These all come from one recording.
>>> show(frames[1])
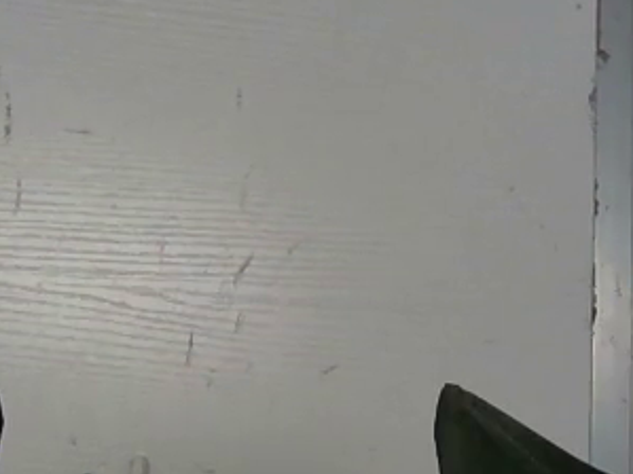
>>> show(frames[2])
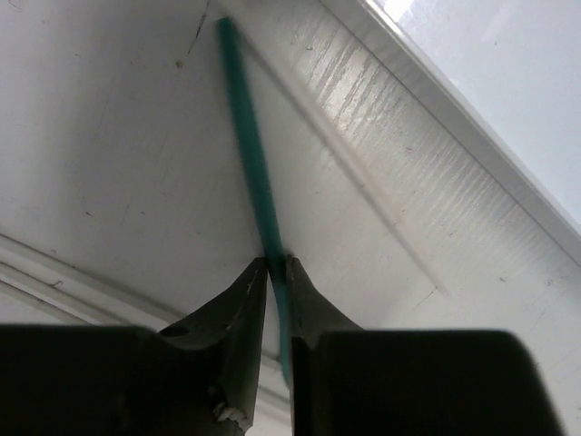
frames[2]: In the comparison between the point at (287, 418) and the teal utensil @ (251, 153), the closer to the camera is the teal utensil @ (251, 153).
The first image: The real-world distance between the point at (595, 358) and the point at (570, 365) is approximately 2 cm.
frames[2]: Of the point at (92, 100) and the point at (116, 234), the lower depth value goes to the point at (92, 100).
